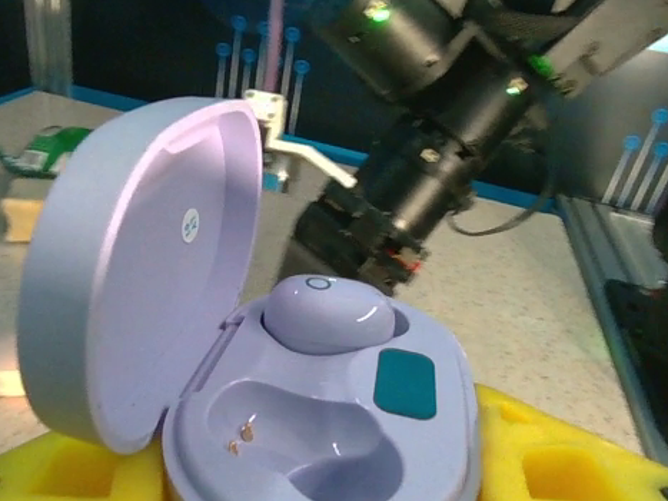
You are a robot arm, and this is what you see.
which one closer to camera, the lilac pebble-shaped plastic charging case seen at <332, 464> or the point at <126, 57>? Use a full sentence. Depth-wise, of the lilac pebble-shaped plastic charging case seen at <332, 464> and the point at <126, 57>, the nearer is the lilac pebble-shaped plastic charging case seen at <332, 464>.
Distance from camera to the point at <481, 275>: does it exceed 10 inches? Yep
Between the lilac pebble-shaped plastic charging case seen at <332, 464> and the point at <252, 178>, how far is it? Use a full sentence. distance from the point at <252, 178> to the lilac pebble-shaped plastic charging case seen at <332, 464> is roughly 2 inches
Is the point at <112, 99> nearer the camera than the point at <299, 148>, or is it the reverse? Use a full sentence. In the depth comparison of the point at <112, 99> and the point at <299, 148>, the closer one is the point at <299, 148>.
